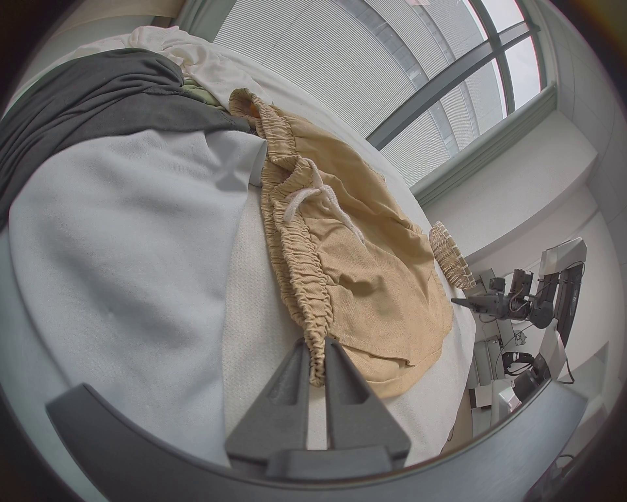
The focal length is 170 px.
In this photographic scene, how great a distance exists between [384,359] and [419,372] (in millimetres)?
83

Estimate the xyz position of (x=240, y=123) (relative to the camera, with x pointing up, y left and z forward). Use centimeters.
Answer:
(10.7, 6.0, 11.4)

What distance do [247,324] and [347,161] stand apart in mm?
185

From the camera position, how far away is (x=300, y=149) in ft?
0.50

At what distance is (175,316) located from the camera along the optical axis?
0.184ft

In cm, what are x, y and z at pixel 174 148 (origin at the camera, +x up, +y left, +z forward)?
(6.5, 8.7, 7.7)

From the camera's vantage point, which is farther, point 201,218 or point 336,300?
point 336,300

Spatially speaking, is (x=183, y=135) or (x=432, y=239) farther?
(x=432, y=239)

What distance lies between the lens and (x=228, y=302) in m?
0.09

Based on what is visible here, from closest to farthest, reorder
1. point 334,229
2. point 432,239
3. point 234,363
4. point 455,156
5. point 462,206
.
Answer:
point 234,363 → point 334,229 → point 432,239 → point 455,156 → point 462,206

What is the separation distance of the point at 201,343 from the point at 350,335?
88 mm

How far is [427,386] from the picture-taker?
16.4 cm

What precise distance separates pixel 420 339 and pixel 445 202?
207.5cm

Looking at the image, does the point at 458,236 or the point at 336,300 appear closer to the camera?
the point at 336,300

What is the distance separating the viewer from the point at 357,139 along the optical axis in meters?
0.69

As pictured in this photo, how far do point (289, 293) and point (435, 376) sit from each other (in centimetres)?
27.7

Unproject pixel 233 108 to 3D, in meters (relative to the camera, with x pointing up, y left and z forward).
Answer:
(0.174, 0.097, 0.155)

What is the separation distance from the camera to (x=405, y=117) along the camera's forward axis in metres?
0.99

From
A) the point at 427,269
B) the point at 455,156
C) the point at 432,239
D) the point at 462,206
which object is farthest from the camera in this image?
the point at 462,206

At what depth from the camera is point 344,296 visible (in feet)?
0.38

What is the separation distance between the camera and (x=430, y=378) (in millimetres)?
177

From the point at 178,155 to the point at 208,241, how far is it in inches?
2.36

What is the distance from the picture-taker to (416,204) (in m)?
0.91
